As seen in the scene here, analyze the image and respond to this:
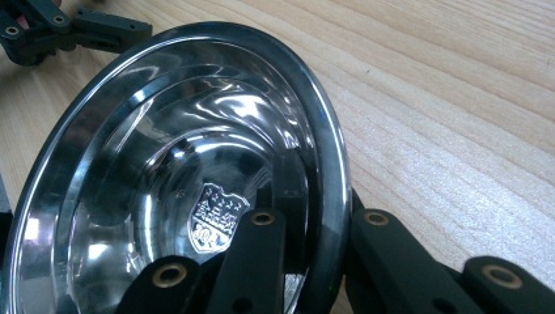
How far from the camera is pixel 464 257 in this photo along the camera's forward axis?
0.310ft

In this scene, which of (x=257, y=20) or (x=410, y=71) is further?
(x=257, y=20)

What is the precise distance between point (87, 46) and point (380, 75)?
173mm

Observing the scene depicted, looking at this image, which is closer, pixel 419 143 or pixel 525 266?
pixel 525 266

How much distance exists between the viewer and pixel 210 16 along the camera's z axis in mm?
185

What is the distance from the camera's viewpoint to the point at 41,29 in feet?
0.513

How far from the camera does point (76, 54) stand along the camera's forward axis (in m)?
0.227

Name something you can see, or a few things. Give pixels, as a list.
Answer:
- small shield-shaped stamp (216,216)

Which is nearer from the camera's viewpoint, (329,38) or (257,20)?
(329,38)

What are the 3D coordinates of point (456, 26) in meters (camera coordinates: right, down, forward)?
(0.078, -0.056, 0.122)

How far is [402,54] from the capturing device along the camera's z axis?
12.7 cm

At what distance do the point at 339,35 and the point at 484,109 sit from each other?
0.239 ft

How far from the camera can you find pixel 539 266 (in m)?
0.087

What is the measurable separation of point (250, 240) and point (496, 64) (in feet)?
0.386

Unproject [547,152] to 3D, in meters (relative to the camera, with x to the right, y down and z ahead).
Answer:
(0.092, -0.001, 0.096)

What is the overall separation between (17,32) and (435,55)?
20.6 cm

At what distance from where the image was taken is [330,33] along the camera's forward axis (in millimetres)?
145

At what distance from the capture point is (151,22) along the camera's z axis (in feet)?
0.679
